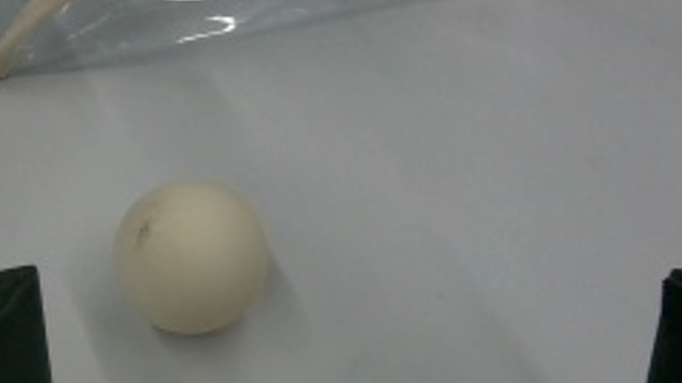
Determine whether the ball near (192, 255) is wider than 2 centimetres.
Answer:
Yep
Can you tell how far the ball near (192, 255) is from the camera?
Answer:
About 0.143 metres
